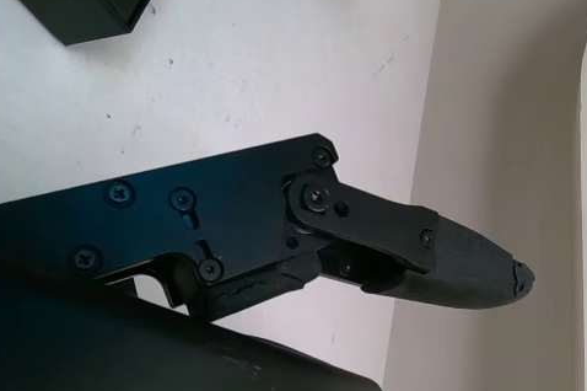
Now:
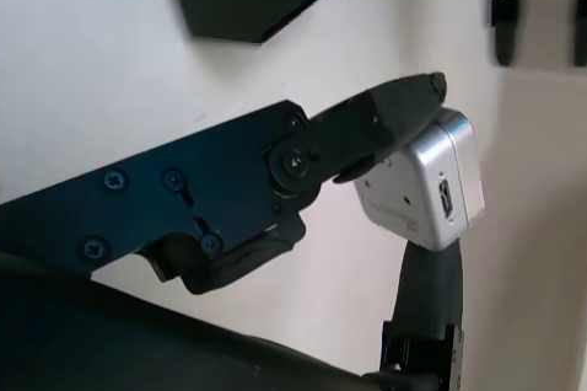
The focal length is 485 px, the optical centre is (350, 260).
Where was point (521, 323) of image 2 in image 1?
[508, 205]
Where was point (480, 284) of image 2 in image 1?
[459, 180]
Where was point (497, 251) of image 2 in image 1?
[467, 142]
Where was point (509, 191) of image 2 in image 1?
[462, 77]
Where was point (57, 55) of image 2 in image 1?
out of view
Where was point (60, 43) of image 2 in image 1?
out of view
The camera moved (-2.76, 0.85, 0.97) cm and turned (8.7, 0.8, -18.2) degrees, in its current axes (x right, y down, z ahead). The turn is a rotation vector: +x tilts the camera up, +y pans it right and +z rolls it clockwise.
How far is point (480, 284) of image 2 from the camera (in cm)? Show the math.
In image 1: (459, 180)
Lens distortion: small
With the camera's turn undone = (459, 180) rotated by (-8.7, -0.8, 18.2) degrees = (459, 290)
Parallax in x = 459 - 480 = -21 px
Pixels from centre = 459 - 350 = 109 px
Depth = (focal length * move right - pixels from centre * move ahead) / parallax = (485 * (-2.76) - 109 * 0.97) / (-21) = (-1338.6 - 105.73) / (-21) = -1444.33 / (-21) = 68.8 cm
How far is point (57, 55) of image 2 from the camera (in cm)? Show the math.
In image 1: out of view, so can't triangulate
Estimated depth: about 16.2 cm
